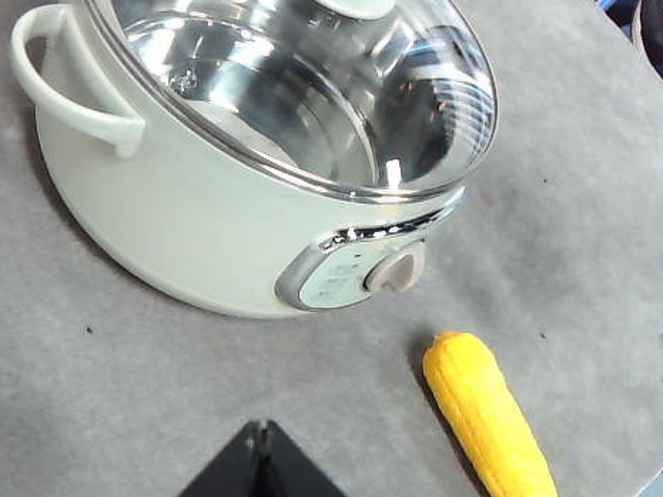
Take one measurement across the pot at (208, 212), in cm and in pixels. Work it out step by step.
Physical size ≈ 24.7 cm
Edges: (39, 144), (491, 144)
Size in the image = 491 - 39 = 452 px
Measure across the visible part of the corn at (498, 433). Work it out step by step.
Physical size ≈ 4.4 cm
Edges: (462, 452), (525, 420)
Size in the image = √((525 - 462)² + (452 - 420)²) = 71 px
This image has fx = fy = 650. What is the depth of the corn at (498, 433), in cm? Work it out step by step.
Distance = focal length × physical size / size in the image = 650 × 4.4 / 71 = 40.3 cm
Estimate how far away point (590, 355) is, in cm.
52.2
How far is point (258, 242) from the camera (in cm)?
31.1
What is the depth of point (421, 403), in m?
0.431
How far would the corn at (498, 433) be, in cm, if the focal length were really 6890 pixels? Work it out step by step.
Distance = focal length × physical size / size in the image = 6890 × 4.4 / 71 = 427.0 cm
